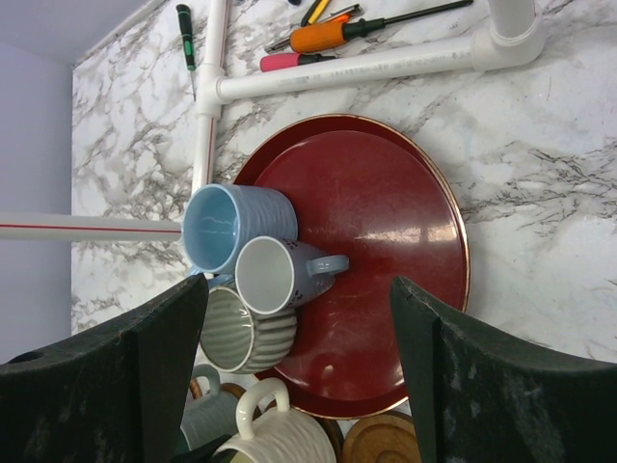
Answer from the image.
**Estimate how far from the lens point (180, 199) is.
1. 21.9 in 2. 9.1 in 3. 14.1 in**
1.

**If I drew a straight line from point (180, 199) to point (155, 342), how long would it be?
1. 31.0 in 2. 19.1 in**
2.

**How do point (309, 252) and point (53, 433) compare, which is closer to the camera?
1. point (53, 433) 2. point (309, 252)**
1.

